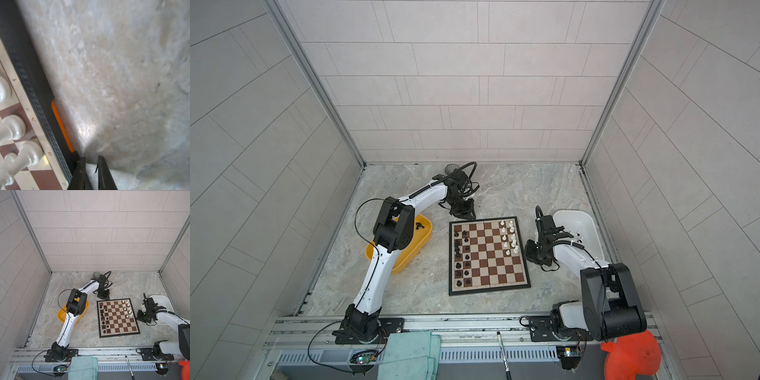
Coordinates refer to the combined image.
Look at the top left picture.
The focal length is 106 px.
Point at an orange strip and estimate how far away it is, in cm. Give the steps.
Location: (62, 126)
Edges: (51, 102), (72, 152)
Size in the image = √((72 - 51)² + (152 - 102)²) = 54 px
Physical size ≈ 4.5 cm
Distance = focal length × physical size / size in the image = 106 × 4.5 / 54 = 8.8 cm
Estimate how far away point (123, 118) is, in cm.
7.6
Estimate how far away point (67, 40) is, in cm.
7.2
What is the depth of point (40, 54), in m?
0.082
